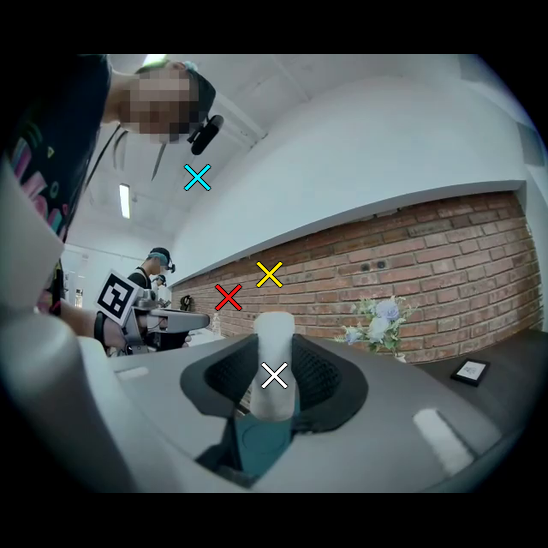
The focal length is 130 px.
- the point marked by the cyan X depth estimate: 1737 mm
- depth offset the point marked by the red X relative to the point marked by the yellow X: 263 mm
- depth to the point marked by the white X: 97 mm
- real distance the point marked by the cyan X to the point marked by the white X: 2708 mm
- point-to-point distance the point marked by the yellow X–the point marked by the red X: 511 mm
